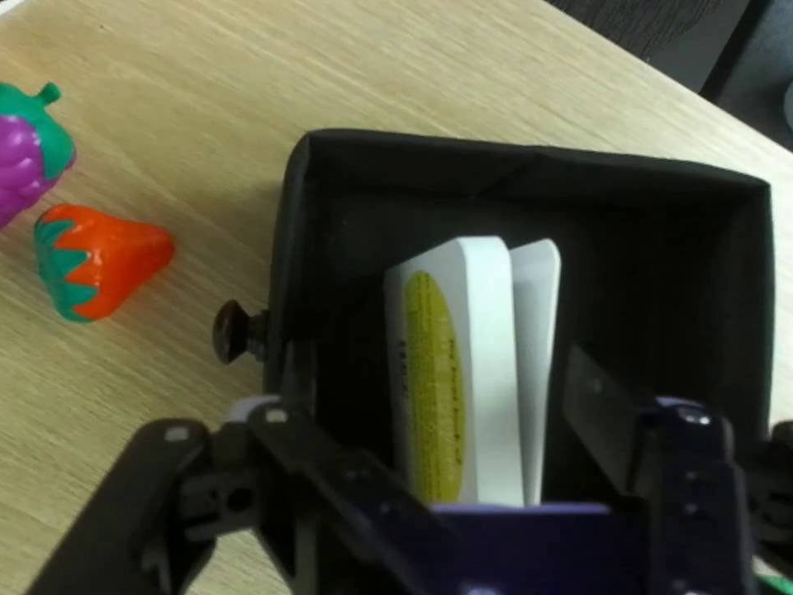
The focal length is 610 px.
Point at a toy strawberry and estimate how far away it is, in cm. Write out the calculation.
Pixel: (102, 250)
Opposite edges: (82, 321), (110, 216)
Apparent span = sqrt((110 - 82)**2 + (321 - 216)**2) = 109 px
Actual span ~ 4.0 cm
Distance = focal length * actual span / apparent span = 610 * 4.0 / 109 = 22.4 cm
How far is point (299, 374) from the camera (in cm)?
14.0
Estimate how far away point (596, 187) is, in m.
0.23
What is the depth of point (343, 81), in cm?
26.8
